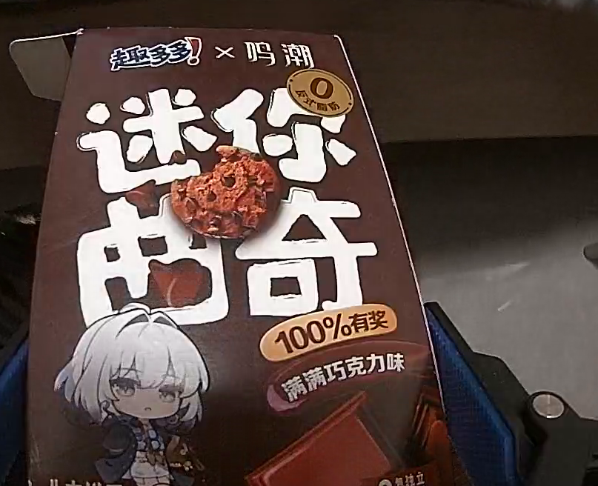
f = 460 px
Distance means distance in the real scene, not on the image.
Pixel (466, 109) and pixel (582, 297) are 18.4 inches apart.
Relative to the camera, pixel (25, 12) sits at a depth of 6.7 inches.
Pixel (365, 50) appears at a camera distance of 9.8 inches.
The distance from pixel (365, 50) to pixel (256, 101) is 6.2 inches.
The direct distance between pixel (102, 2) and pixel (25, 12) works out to 1.6 inches.
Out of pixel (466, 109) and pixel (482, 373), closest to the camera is pixel (482, 373).
